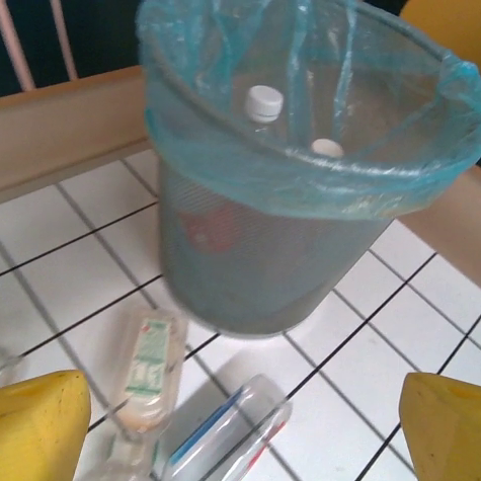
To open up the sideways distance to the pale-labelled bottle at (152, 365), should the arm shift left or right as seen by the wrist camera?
Right
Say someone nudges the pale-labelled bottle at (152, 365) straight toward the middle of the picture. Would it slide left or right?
Right
